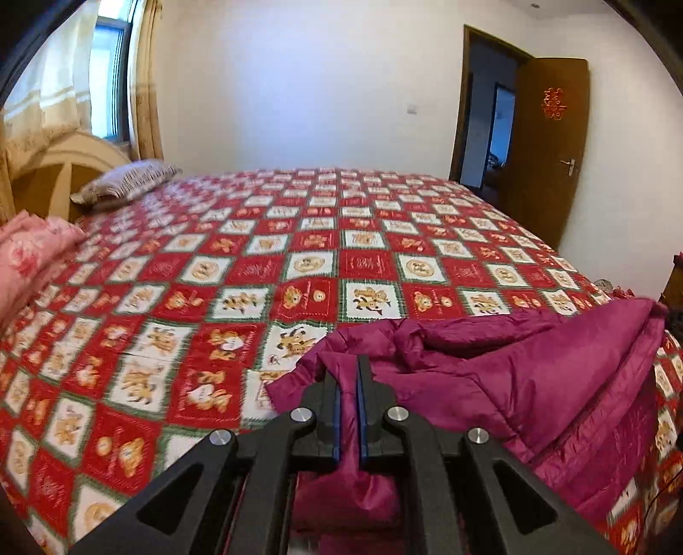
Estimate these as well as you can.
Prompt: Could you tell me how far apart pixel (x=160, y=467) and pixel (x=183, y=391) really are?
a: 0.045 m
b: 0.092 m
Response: b

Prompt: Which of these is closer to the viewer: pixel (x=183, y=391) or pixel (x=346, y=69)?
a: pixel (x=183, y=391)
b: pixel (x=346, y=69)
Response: a

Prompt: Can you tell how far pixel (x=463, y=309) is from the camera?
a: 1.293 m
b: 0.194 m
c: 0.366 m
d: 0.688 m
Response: c

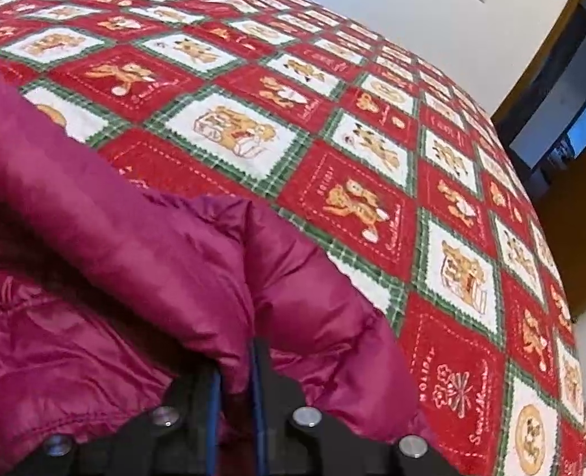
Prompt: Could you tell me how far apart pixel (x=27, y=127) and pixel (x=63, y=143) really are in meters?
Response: 0.017 m.

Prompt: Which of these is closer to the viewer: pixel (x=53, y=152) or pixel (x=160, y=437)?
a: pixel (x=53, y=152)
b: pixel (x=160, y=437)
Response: b

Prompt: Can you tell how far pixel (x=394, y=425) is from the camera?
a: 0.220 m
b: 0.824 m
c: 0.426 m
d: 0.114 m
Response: d

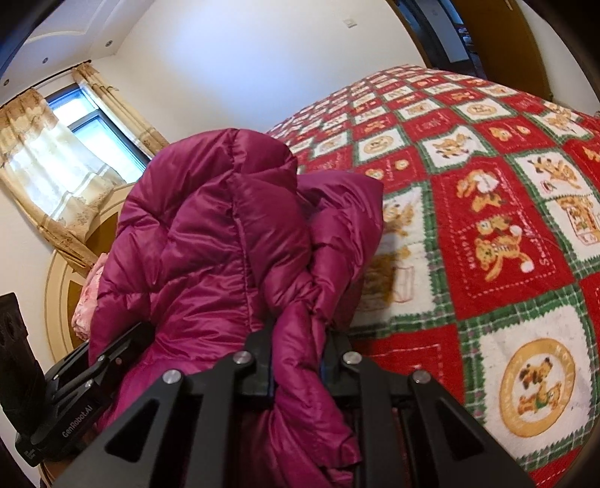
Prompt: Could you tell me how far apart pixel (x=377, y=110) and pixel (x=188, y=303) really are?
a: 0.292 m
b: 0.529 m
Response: b

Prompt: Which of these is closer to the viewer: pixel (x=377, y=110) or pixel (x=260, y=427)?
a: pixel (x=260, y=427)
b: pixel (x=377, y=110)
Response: a

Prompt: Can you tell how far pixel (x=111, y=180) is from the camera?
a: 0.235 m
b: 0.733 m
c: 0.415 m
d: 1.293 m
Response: d

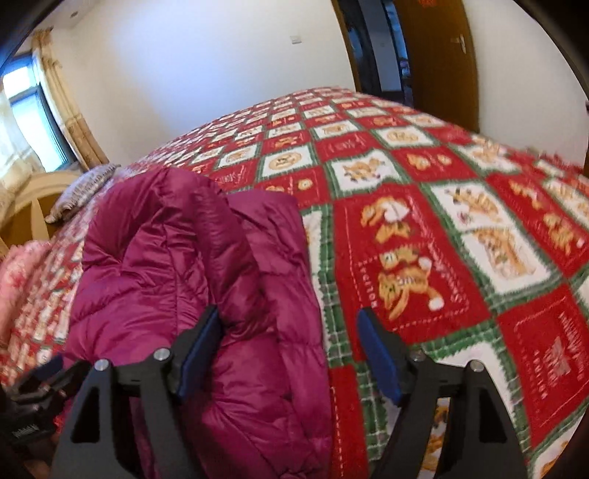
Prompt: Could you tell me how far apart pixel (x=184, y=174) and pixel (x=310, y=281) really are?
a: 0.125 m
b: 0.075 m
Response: a

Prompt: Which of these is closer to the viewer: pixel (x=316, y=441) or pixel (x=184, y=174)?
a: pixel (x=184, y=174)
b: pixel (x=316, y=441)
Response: b

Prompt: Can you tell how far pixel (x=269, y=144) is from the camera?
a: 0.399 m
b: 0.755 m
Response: a

